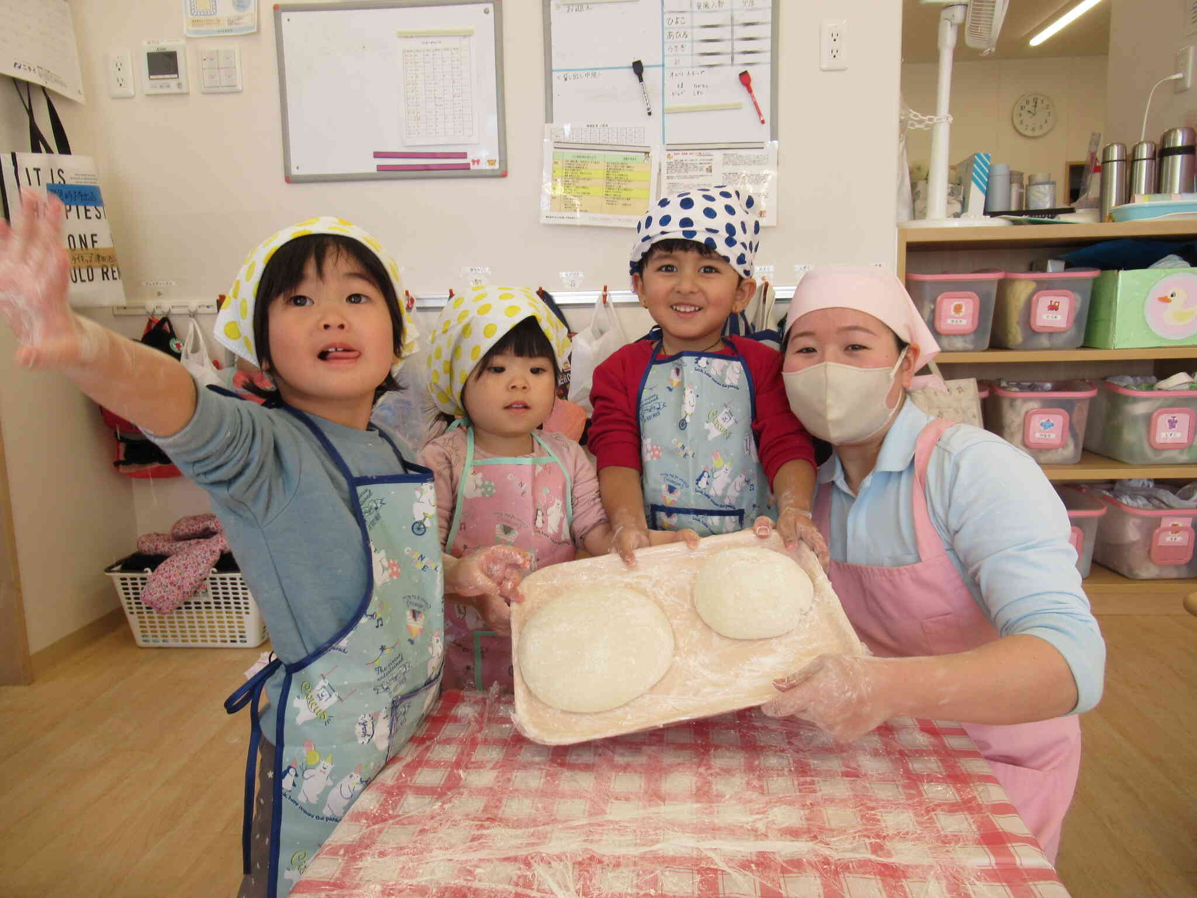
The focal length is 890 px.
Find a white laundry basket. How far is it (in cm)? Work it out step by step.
Pixel: (194, 615)
Edge pixels: (121, 603), (265, 624)
Apparent span = √((265 − 121)² + (624 − 603)²) = 146 px
True span ≈ 41.3 cm
Distance from the camera = focal length × true span / apparent span = 890 × 41.3 / 146 = 251.8 cm
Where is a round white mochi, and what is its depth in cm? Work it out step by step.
Pixel: (595, 649)
Edge pixels: (519, 667), (671, 630)
Apparent span = √((671 − 519)² + (667 − 630)²) = 156 px
True span ≈ 18.6 cm
Distance from the camera = focal length × true span / apparent span = 890 × 18.6 / 156 = 106.1 cm
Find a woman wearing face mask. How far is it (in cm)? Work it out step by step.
Pixel: (934, 556)
Edge pixels: (819, 273), (1054, 857)
Apparent span = √((1054 − 819)² + (857 − 273)²) = 630 px
True span ≈ 82.8 cm
Distance from the camera = focal length × true span / apparent span = 890 × 82.8 / 630 = 117.0 cm
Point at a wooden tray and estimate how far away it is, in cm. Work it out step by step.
Pixel: (695, 644)
Edge pixels: (516, 668), (844, 615)
Apparent span = √((844 − 516)² + (668 − 615)²) = 332 px
True span ≈ 40.5 cm
Distance from the camera = focal length × true span / apparent span = 890 × 40.5 / 332 = 108.6 cm
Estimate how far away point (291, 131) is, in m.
2.545
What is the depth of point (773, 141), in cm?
248.1
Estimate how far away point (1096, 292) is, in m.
2.673
